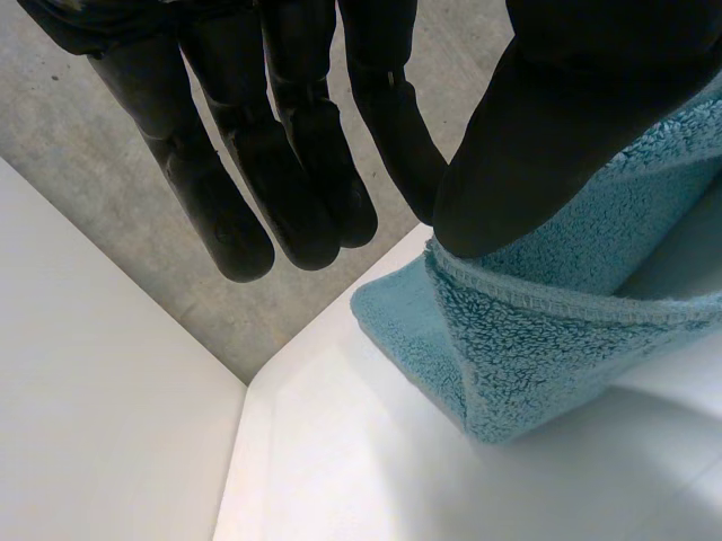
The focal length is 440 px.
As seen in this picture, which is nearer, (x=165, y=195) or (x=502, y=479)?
(x=502, y=479)

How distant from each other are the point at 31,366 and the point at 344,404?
0.842 ft

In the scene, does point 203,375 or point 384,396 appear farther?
point 203,375

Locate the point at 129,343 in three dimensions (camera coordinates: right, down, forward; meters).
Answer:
(-0.261, 0.077, 0.493)

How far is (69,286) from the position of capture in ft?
1.574

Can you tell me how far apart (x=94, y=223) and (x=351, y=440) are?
500mm

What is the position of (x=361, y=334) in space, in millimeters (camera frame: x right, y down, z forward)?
(-1, 64, 474)

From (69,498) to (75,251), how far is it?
34.2cm

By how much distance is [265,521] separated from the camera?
1.052 ft

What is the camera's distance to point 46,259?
1.581ft

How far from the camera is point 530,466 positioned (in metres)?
0.191

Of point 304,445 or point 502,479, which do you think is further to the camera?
point 304,445

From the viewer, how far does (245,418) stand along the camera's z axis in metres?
0.542

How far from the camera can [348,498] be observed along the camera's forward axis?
26.9 cm

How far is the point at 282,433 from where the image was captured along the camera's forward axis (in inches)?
16.68

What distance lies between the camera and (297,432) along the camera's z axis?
0.400 m

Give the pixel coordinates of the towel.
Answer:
(543,349)

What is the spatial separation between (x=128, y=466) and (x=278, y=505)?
133 mm
